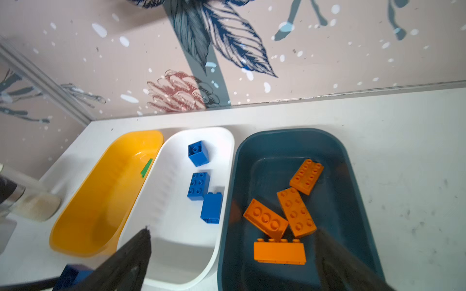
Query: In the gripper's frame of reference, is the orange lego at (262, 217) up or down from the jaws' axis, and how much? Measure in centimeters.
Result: Move 12.7 centimeters down.
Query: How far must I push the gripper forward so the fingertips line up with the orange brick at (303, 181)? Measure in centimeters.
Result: 14.5 centimeters from the fingertips.
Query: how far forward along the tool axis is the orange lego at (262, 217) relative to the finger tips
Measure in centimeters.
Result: The orange lego at (262, 217) is 11.9 centimeters ahead.
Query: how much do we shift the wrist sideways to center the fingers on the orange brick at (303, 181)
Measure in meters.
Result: 0.116 meters right, approximately.
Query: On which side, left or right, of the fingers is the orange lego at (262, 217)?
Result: right
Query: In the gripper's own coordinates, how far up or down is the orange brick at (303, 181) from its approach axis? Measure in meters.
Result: You'd move 0.081 meters down.
